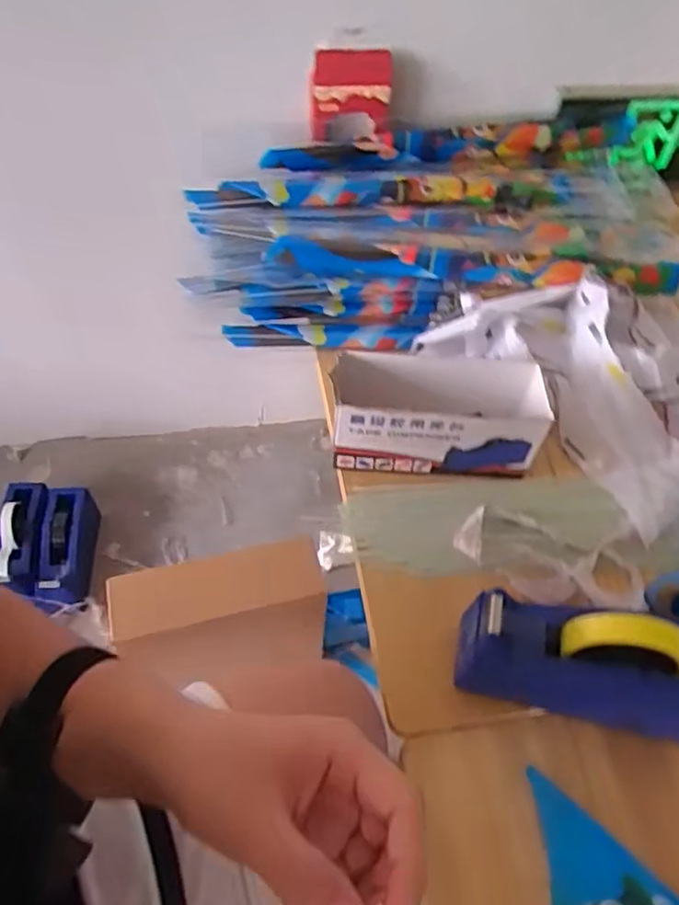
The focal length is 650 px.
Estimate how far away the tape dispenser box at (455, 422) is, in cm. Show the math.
Opposite edges: (334, 408), (554, 420)
Actual size ≈ 23.2 cm
Size in pixels = √((554 − 334)² + (420 − 408)²) = 220 px
Depth = focal length × actual size / size in pixels = 650 × 23.2 / 220 = 68.5 cm
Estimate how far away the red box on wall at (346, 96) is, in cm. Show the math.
Opposite edges: (321, 48), (321, 142)
Actual size ≈ 12.3 cm
Size in pixels = 142 − 48 = 94 px
Depth = focal length × actual size / size in pixels = 650 × 12.3 / 94 = 85.1 cm
